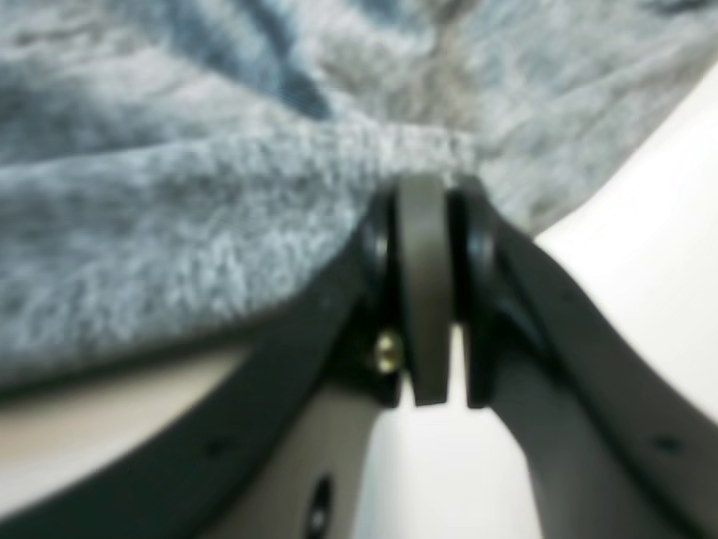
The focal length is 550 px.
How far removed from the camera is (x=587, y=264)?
162mm

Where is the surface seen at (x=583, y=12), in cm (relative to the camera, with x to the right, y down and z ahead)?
(6.9, -7.9, 15.7)

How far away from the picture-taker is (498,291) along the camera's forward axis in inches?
3.35

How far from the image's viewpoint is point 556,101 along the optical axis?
0.504 feet

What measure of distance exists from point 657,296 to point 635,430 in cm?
12.9

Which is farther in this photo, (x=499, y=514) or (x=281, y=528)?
(x=499, y=514)

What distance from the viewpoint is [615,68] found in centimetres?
15.5

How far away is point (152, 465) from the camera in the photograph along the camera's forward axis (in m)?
0.06

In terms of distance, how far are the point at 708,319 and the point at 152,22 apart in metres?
0.19

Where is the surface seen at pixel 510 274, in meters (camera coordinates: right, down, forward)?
(0.025, 0.001, 0.085)

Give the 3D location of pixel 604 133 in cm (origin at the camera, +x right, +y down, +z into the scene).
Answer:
(7.4, -4.1, 15.5)

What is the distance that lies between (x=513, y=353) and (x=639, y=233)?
0.351ft

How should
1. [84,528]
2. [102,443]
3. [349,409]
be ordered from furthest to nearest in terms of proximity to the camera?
[102,443]
[349,409]
[84,528]

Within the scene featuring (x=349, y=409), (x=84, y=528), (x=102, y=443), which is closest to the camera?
(x=84, y=528)

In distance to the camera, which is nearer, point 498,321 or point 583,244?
point 498,321

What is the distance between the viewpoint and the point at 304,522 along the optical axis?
0.07 m

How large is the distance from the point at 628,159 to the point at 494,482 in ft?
0.35

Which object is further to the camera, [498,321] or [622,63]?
[622,63]

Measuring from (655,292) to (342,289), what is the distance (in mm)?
123

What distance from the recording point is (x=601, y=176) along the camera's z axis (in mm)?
158

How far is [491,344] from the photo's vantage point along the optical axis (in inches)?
3.52

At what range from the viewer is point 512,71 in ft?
0.51

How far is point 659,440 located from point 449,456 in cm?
11.1
